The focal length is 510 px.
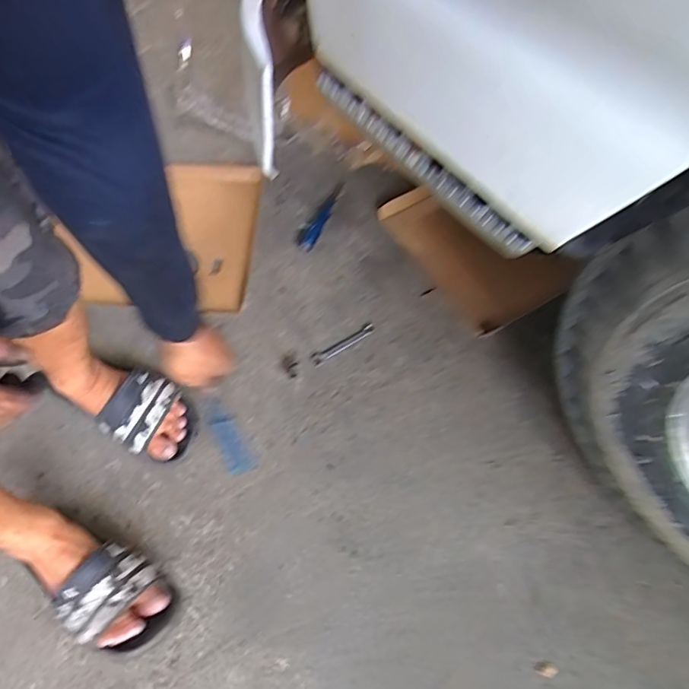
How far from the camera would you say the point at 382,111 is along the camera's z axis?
1.887 feet

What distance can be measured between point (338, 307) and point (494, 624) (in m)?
0.55

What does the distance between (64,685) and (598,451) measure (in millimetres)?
793

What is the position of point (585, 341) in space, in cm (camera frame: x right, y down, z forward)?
(30.1, -0.3, 63.2)

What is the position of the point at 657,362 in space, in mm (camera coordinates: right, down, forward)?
(342, 20, 553)

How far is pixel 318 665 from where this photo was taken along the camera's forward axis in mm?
683

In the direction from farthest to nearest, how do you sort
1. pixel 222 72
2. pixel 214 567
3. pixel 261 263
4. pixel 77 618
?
pixel 222 72 > pixel 261 263 > pixel 214 567 > pixel 77 618

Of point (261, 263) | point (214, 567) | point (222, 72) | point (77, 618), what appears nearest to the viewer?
point (77, 618)

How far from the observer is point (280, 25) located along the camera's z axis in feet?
2.71

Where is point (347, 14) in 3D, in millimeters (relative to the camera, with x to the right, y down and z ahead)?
(3, -336, 515)

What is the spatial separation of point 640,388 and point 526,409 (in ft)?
0.84

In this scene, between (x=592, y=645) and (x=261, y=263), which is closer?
(x=592, y=645)

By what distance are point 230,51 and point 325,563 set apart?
1.27m

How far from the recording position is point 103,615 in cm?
63.8

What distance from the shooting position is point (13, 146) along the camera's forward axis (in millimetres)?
343

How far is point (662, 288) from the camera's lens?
19.34 inches

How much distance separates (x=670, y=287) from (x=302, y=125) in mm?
842

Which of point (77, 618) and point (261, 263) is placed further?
point (261, 263)

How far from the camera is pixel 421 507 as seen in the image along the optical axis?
30.52 inches

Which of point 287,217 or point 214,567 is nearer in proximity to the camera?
point 214,567

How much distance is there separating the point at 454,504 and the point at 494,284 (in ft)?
1.28

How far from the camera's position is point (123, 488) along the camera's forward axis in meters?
0.79

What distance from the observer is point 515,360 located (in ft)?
2.90
